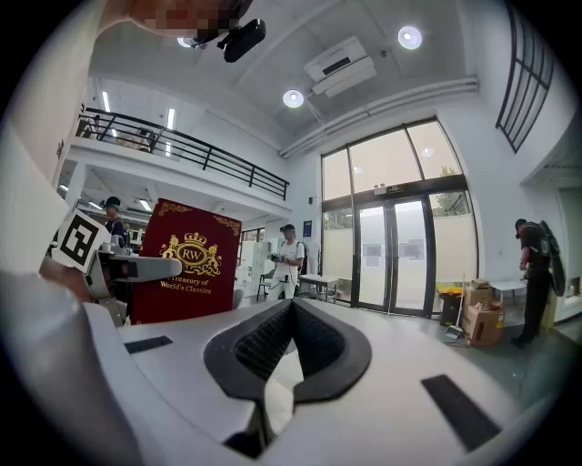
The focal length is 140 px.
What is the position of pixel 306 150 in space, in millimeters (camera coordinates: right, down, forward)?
(461, -2745, 4259)

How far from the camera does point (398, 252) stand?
2409 mm

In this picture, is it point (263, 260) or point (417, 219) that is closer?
point (417, 219)

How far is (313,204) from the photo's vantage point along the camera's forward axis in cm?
377.9

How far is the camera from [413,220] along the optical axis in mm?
2274

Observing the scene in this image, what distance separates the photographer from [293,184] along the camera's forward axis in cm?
445.9

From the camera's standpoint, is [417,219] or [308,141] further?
[308,141]

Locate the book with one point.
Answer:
(186,264)

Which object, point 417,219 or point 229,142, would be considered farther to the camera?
point 229,142

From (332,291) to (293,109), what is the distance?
5622 millimetres

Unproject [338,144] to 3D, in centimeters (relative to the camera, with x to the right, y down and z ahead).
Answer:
(137.9, -264.8, 365.1)

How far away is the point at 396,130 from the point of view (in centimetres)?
258.3

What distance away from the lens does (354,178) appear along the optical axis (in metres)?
3.35

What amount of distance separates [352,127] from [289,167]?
2.46 m

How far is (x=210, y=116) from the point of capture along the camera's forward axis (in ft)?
9.27

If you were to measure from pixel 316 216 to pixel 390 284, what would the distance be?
2413mm

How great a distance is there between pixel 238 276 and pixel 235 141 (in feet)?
17.16

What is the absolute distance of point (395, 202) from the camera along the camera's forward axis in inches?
101.19
